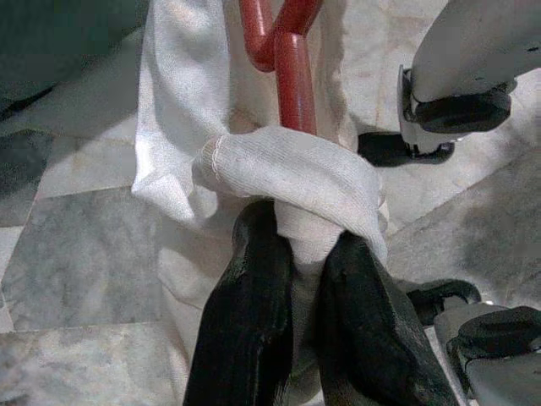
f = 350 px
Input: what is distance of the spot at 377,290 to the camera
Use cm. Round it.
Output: 6
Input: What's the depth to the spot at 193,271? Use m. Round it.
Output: 0.13
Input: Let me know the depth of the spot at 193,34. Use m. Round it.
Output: 0.12
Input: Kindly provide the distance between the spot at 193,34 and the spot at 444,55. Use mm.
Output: 245
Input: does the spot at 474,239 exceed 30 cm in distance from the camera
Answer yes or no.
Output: Yes.
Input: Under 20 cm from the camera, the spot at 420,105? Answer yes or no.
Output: No.
